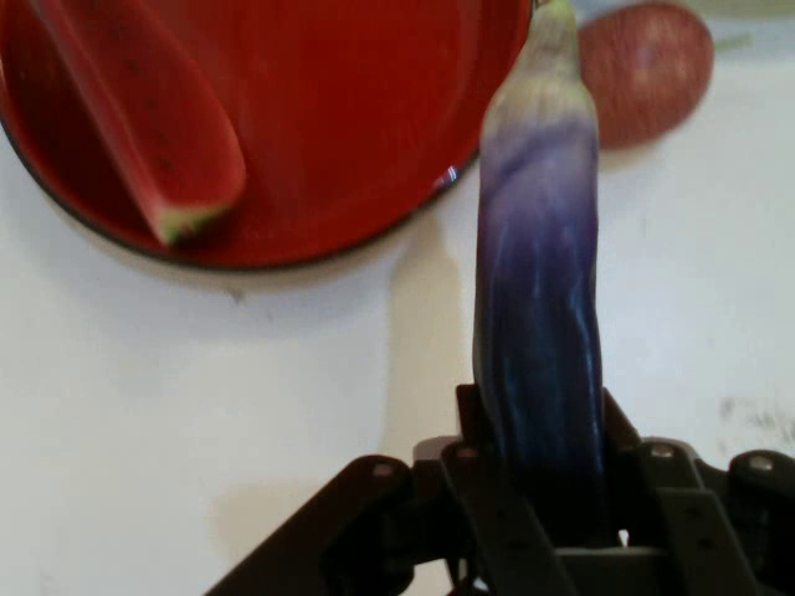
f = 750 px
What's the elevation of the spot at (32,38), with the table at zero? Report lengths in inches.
About 1.0 inches.

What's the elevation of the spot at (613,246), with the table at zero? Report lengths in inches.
About 0.0 inches.

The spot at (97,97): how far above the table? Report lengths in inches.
About 3.0 inches.

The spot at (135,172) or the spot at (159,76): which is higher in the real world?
The spot at (135,172).

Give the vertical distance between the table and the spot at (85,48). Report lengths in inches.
About 3.0 inches.

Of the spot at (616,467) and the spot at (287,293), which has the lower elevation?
The spot at (287,293).

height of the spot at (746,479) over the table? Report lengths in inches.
About 7.6 inches.

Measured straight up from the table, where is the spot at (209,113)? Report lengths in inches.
About 1.3 inches.

